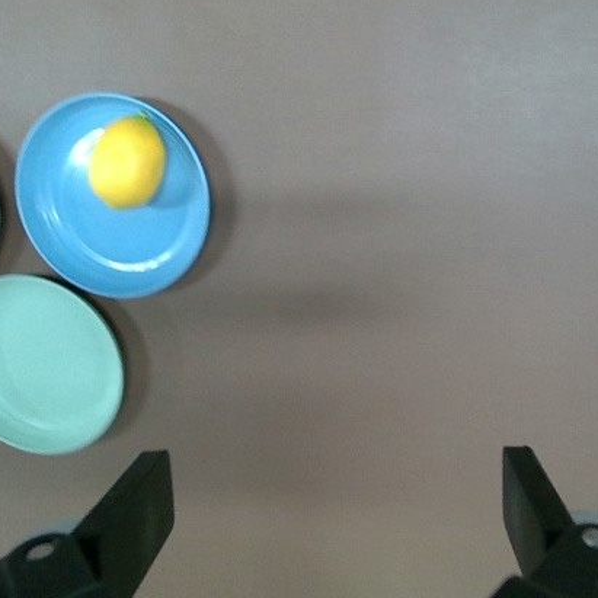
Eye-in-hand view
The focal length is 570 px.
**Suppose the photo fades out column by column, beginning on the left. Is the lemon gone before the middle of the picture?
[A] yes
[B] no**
[A] yes

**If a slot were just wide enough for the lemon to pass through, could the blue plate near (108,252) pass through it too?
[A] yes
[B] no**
[B] no

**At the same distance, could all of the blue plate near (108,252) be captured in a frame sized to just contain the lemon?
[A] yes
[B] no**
[B] no

